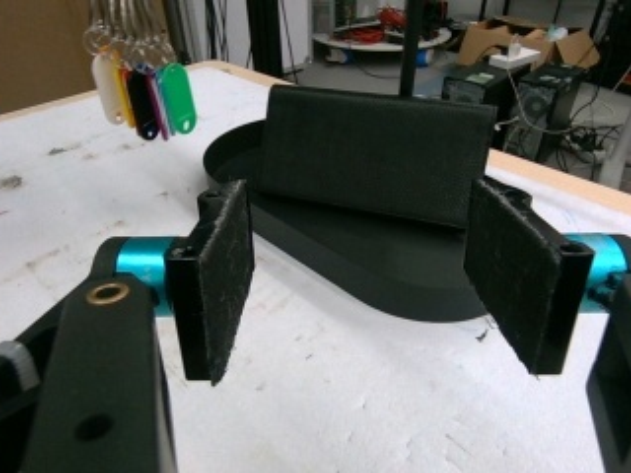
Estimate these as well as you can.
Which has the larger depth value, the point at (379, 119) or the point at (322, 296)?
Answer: The point at (379, 119).
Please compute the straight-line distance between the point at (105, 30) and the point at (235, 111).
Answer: 28.7 cm.
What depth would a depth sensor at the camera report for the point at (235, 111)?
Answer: 54.5 cm.
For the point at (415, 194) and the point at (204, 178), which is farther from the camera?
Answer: The point at (204, 178).
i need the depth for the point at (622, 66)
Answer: 220.7 cm.
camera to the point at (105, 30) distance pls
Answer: 26.1 cm.
